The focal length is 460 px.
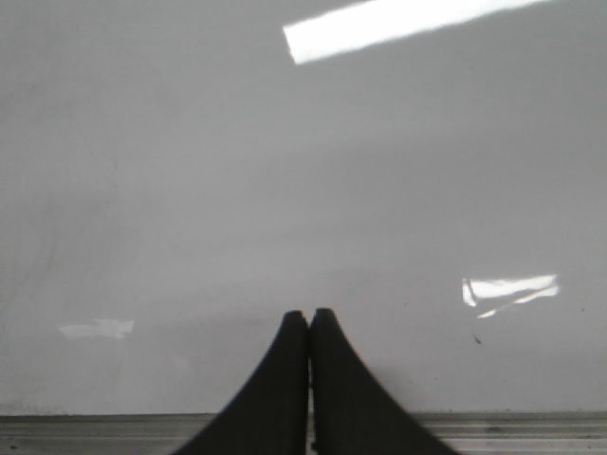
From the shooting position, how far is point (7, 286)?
21.8 cm

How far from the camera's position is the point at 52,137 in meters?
0.21

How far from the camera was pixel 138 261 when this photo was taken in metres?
0.20

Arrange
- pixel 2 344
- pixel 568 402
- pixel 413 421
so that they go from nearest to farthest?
pixel 413 421 < pixel 568 402 < pixel 2 344

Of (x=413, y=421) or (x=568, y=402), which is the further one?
(x=568, y=402)

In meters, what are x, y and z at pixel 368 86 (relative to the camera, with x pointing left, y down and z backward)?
(-0.024, -0.050, -0.179)

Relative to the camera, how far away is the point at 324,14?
0.18 meters

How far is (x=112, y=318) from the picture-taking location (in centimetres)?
20.4

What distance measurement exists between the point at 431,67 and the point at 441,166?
0.121 ft

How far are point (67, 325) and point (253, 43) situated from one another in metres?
0.15

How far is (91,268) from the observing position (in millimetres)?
208

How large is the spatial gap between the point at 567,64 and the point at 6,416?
0.28 meters

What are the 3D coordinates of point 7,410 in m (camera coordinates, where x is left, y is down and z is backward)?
(0.139, 0.090, -0.216)

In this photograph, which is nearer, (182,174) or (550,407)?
(550,407)

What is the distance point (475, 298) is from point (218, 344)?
0.336 ft

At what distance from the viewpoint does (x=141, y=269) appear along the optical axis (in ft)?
0.66

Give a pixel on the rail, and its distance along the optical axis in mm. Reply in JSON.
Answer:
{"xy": [531, 426], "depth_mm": 159}

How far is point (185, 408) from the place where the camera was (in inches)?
7.67
